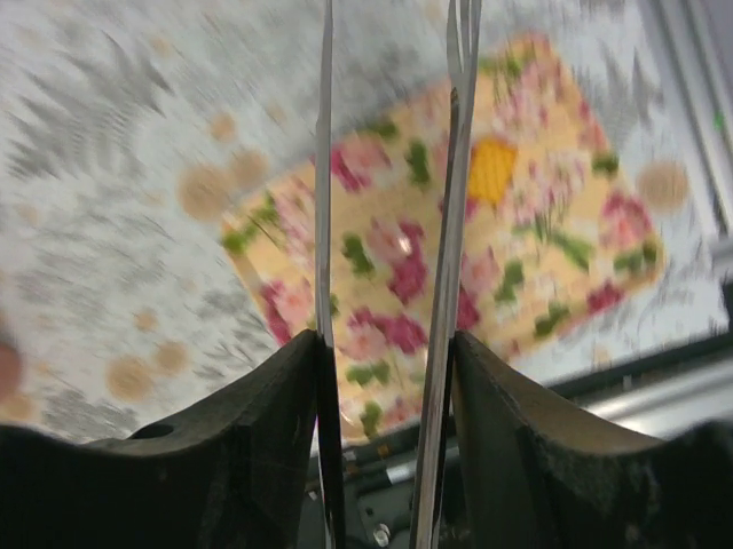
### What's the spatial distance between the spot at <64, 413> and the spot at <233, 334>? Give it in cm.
~16.8 cm

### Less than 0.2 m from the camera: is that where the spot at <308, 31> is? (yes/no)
No.

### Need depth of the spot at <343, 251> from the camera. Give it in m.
0.400 m from the camera.

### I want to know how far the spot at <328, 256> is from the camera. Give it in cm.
The camera is 39.8 cm from the spot at <328, 256>.

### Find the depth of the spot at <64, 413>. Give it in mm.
Maybe 437 mm.

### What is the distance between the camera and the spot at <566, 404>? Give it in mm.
The depth is 88 mm.

